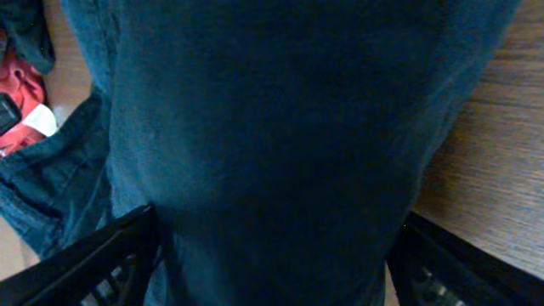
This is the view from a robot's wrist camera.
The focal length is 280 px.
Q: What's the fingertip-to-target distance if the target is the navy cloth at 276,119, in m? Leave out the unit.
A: 0.047
